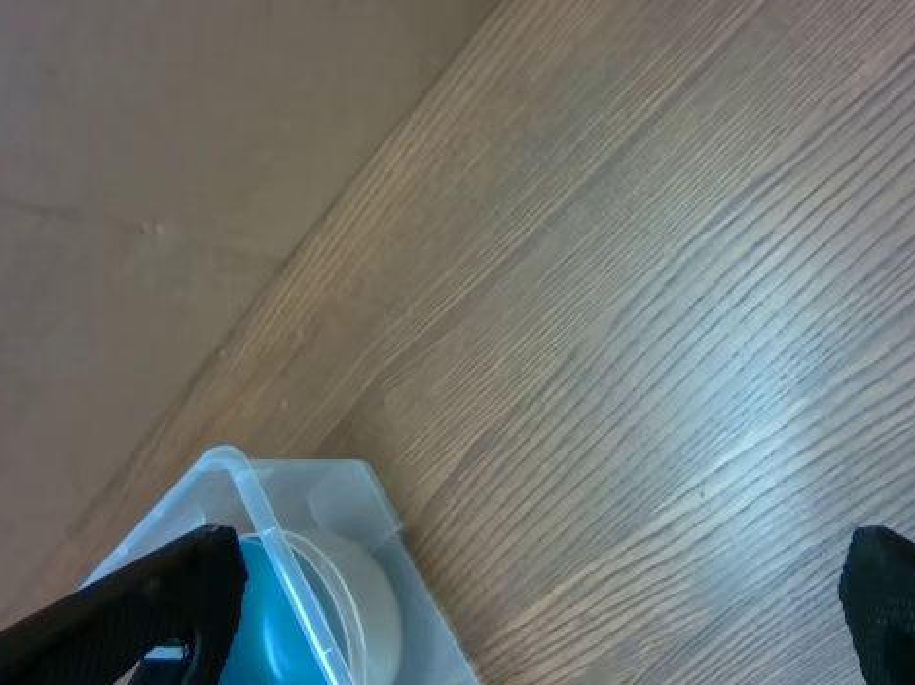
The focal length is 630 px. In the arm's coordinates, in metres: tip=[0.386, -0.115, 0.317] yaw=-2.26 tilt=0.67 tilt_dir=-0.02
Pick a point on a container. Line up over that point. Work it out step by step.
Container: pixel (308, 508)
Where the gripper would land: (767, 428)
Error right in the image: about -0.324 m
Error up in the image: about -0.072 m
Image right, in the arm's axes = (cos(yaw), sin(yaw)) = (cos(-2.26), sin(-2.26)) = (-0.636, -0.772)
Image up, in the arm's axes = (-sin(yaw), cos(yaw)) = (0.772, -0.636)
Move = error right * image right + error up * image up = -0.324 * (-0.636, -0.772) + (-0.072) * (0.772, -0.636) = (0.150, 0.296) m
Goal = tip + move = (0.386, -0.115) + (0.150, 0.296) = (0.536, 0.181) m
Distance to move = sqrt(0.150^2 + 0.296^2) = 0.332 m
Lined up before moving (within 0.02 m)? 0.332 >= 0.02, so no
